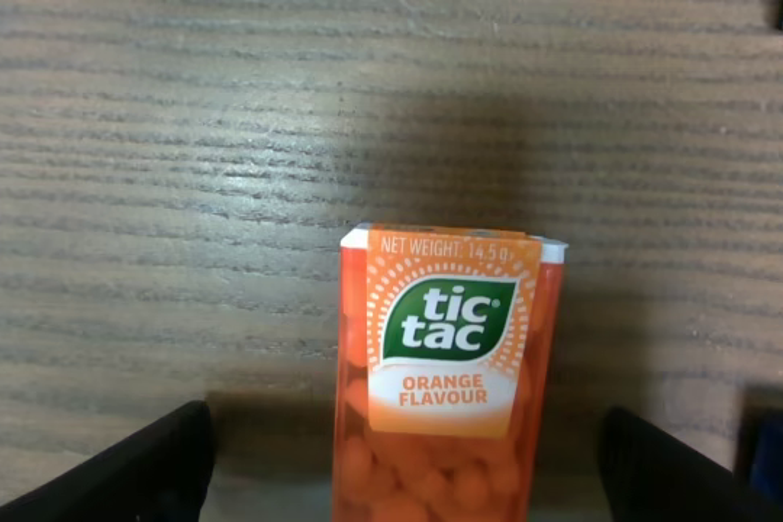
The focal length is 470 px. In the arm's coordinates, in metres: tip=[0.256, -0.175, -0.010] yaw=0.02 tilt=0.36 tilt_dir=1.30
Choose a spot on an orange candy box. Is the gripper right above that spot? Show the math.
Orange candy box: at (450, 380)
Where the gripper would land: (398, 433)
Error right in the picture ≈ 0.007 m
Error up in the picture ≈ 0.020 m
Picture right, in the arm's axes = (cos(yaw), sin(yaw)) = (cos(0.02), sin(0.02)) = (1.000, 0.020)
Picture up, in the arm's axes = (-sin(yaw), cos(yaw)) = (-0.020, 1.000)
Move = error right × picture right + error up × picture up = 0.007 × (1.000, 0.020) + 0.020 × (-0.020, 1.000) = (0.007, 0.020) m
Target = tip + move = (0.256, -0.175) + (0.007, 0.020) = (0.263, -0.155) m
Distance to move = √(0.007² + 0.020²) = 0.021 m
Lined up (within 0.02 m)? 0.021 ≥ 0.02, so no
